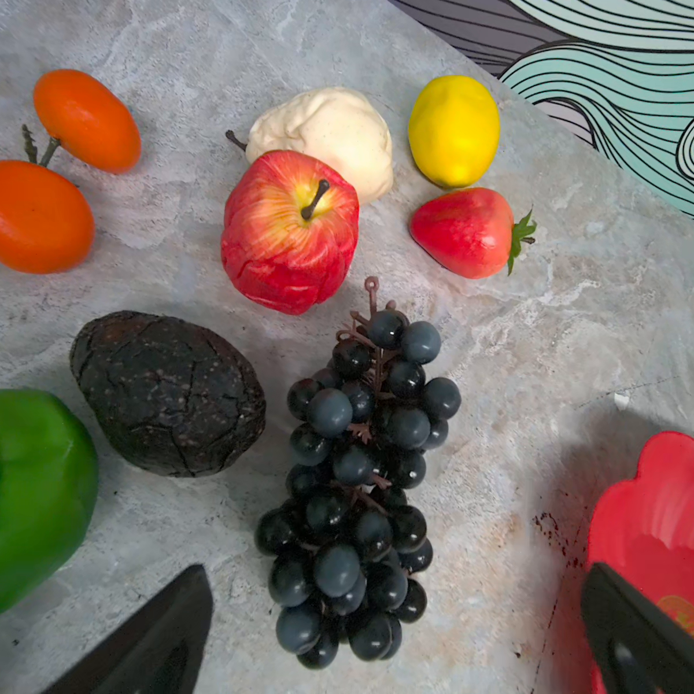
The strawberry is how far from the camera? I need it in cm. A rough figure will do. 26
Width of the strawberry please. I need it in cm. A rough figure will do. 7
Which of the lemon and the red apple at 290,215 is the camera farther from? lemon
